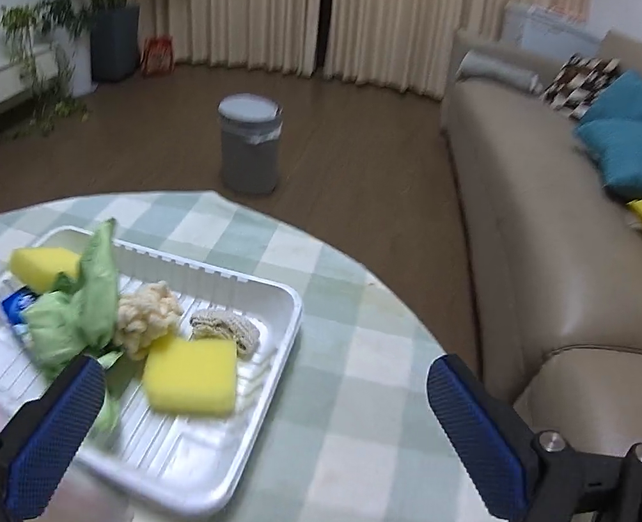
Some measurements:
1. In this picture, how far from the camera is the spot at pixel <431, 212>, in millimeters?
approximately 1356 mm
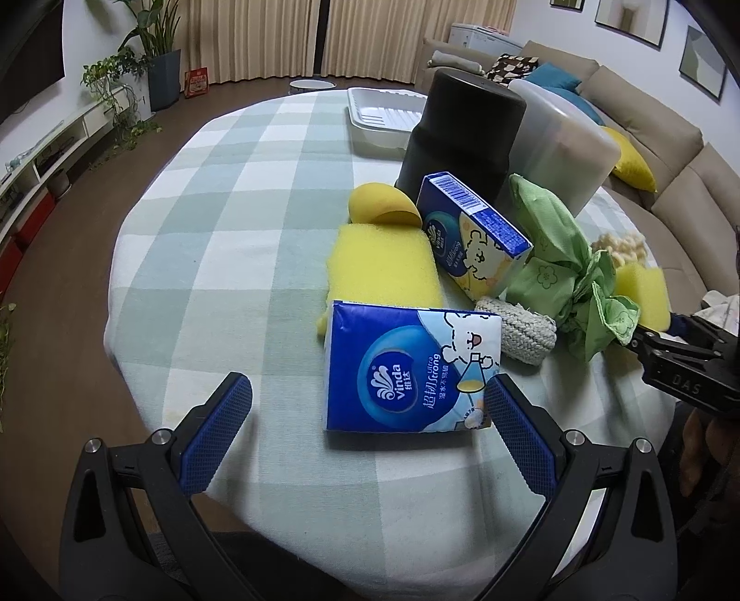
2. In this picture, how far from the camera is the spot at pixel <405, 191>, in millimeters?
approximately 212 mm
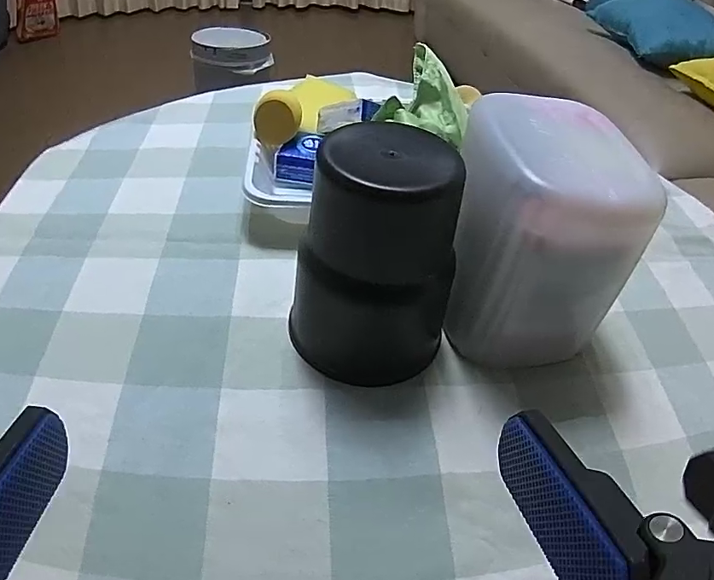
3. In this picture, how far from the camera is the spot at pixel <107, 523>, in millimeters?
approximately 197 mm
